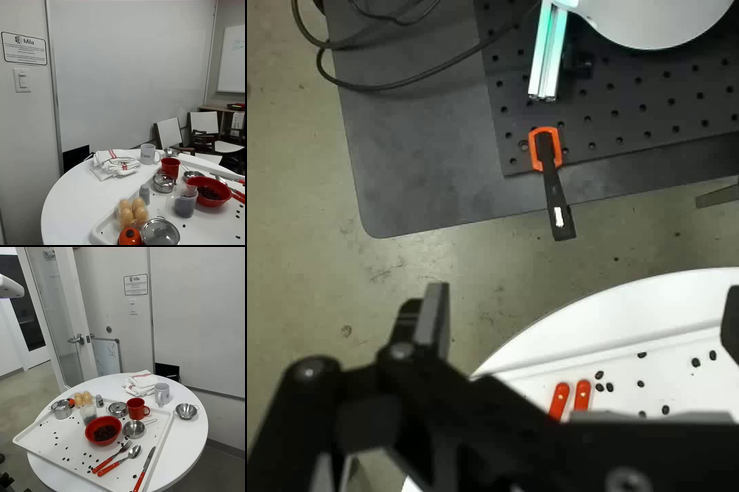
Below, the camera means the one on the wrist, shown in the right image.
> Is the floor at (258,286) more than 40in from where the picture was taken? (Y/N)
Y.
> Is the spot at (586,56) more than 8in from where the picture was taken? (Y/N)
Y.
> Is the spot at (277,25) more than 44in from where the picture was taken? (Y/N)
Y.
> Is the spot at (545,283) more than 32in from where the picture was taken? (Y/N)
Y.
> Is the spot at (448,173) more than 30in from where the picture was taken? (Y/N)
N.
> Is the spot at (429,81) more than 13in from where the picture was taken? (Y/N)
Y.
